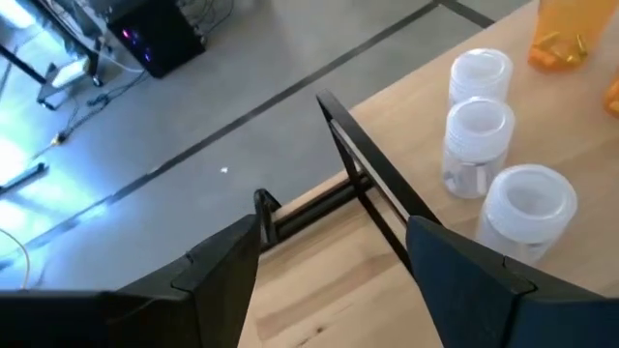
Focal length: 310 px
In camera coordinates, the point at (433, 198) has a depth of 0.21 meters.
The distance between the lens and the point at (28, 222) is 2.02 meters.
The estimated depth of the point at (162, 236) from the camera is 1.59 meters.
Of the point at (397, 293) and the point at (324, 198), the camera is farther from the point at (324, 198).
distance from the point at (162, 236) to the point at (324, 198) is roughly 1.46 meters
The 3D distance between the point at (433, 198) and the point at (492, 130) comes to 0.06 meters.
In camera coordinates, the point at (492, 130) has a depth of 0.16 meters.
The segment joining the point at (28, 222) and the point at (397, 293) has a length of 2.58 meters.
